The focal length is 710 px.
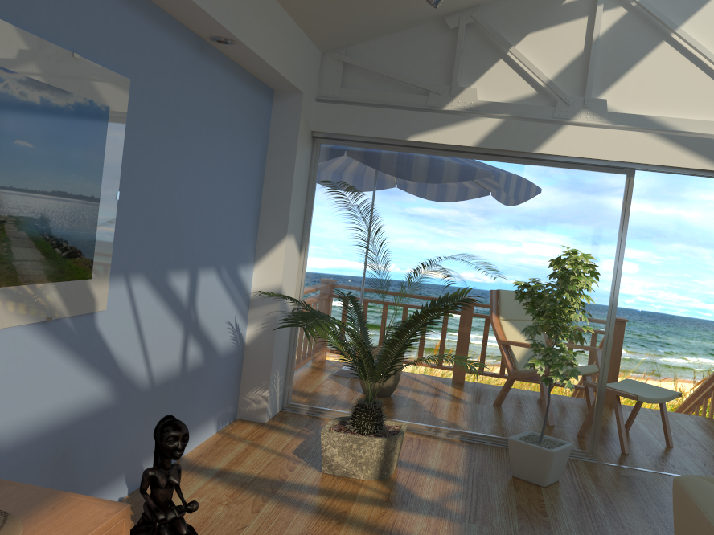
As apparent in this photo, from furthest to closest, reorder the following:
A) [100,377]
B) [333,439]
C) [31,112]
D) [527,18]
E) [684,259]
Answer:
[684,259] > [527,18] > [333,439] > [100,377] > [31,112]

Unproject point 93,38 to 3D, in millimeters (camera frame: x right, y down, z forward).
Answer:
(-955, -833, 2587)

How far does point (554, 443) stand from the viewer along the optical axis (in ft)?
14.1

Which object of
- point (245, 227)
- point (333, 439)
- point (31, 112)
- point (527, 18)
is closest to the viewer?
point (31, 112)

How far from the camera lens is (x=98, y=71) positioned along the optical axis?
263 centimetres

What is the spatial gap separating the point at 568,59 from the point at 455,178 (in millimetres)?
1081

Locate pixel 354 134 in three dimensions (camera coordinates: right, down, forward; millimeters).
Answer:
(-19, -917, 4903)

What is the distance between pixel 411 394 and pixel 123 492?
2.25 m

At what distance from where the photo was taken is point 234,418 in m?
4.76

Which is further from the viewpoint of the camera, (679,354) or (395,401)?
(679,354)

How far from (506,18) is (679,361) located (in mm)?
7810

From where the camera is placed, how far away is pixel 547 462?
13.4ft

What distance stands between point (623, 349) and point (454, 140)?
7443 millimetres

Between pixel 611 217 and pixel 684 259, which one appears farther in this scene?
pixel 684 259

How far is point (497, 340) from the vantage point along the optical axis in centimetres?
490

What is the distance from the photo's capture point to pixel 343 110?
491 cm

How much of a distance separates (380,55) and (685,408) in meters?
5.86

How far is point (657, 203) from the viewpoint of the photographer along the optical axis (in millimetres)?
10845

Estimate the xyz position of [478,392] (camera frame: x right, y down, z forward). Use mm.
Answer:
(843, 865, 4936)

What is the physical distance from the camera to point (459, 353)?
4949 mm

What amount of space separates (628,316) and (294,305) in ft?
24.6

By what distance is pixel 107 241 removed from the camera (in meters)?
2.85

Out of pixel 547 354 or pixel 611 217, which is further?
pixel 611 217
